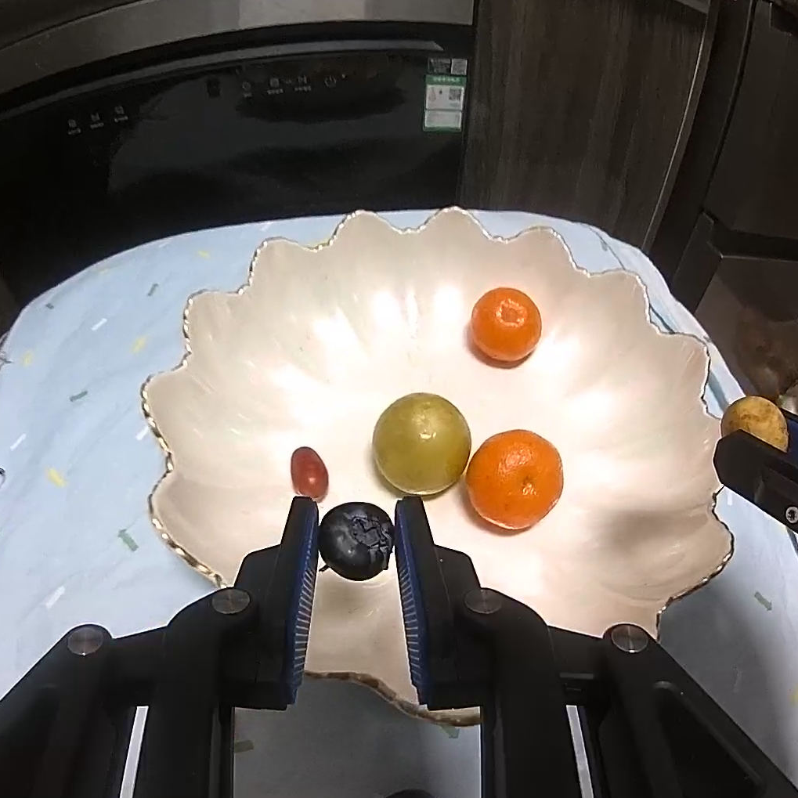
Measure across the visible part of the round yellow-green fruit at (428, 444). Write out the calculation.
True size ~ 4.5 cm
Opposite edges: (372, 444), (471, 444)
Apparent size = 471 - 372 = 99 px
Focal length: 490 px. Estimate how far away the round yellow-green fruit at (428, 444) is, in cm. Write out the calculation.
Depth = focal length * true size / apparent size = 490 * 4.5 / 99 = 22.3 cm
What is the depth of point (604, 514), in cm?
21.6
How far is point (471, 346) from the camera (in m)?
0.299
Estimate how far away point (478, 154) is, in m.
0.483
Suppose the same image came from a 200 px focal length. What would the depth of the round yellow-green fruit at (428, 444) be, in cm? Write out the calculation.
Depth = focal length * true size / apparent size = 200 * 4.5 / 99 = 9.1 cm
